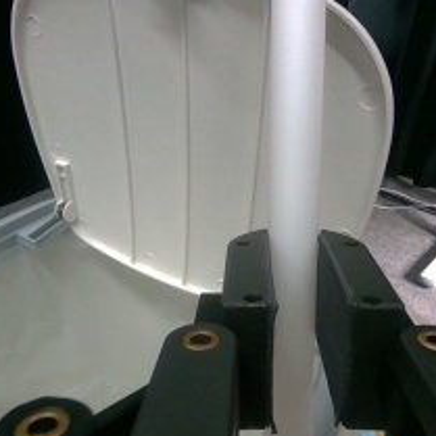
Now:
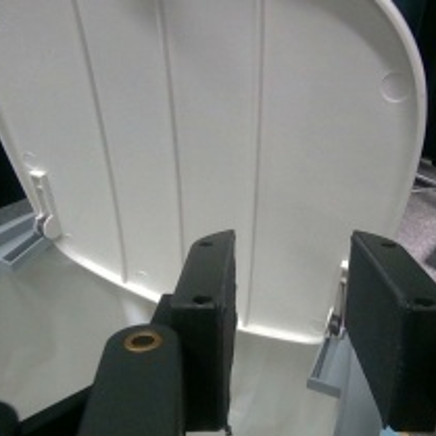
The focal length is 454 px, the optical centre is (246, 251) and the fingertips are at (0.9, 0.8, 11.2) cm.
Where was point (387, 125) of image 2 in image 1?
[362, 129]
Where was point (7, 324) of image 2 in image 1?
[24, 298]
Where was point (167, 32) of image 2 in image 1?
[189, 50]
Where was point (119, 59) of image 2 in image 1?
[146, 69]
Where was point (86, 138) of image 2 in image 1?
[110, 133]
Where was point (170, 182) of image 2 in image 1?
[180, 175]
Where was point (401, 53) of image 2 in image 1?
[373, 68]
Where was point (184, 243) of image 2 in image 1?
[189, 229]
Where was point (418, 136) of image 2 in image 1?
[386, 140]
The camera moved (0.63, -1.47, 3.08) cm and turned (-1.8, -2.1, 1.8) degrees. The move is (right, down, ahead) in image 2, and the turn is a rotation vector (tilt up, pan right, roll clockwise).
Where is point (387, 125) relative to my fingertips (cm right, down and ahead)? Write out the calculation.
Match in image 1: (362, 129)
Lens distortion: small
With the camera's turn undone = (362, 129) rotated by (1.8, 2.1, -1.8) degrees = (377, 108)
Disparity in y = 108 - 125 = -17 px
Pixels from centre = 108 - 251 = -143 px
Depth = (focal length · move down - pixels from centre · move ahead) / disparity = (454 · (-1.47) - (-143) · 3.08) / (-17) = (-667.38 - (-440.44)) / (-17) = -226.94 / (-17) = 13.3 cm
Right of the camera = (x - centre x) · depth / focal length = (387 - 246) · 13.3 / 454 = 4.1 cm
Down from the camera = (y - centre y) · depth / focal length = (125 - 251) · 13.3 / 454 = -3.7 cm
Offset = (right, down, depth) - fingertips = (4.1, -3.7, 13.3) - (0.9, 0.8, 11.2) = (3.2, -4.5, 2.1) cm
If I closed now, would that point be between the fingertips? no
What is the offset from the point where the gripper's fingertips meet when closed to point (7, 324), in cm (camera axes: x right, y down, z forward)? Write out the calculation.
Match in image 1: (24, 298)
Lens distortion: small
With the camera's turn undone = (24, 298) rotated by (1.8, 2.1, -1.8) degrees = (46, 290)
Disparity in x = 46 - 7 = 39 px
Pixels from centre = 46 - 246 = -200 px
Depth = (focal length · move right - pixels from centre · move ahead) / disparity = (454 · 0.63 - (-200) · 3.08) / 39 = (286.02 - (-616)) / 39 = 902.02 / 39 = 23.1 cm
Right of the camera = (x - centre x) · depth / focal length = (7 - 246) · 23.1 / 454 = -12.2 cm
Down from the camera = (y - centre y) · depth / focal length = (324 - 251) · 23.1 / 454 = 3.7 cm
Offset = (right, down, depth) - fingertips = (-12.2, 3.7, 23.1) - (0.9, 0.8, 11.2) = (-13.1, 2.9, 11.9) cm
If I closed now, would that point be between the fingertips? no
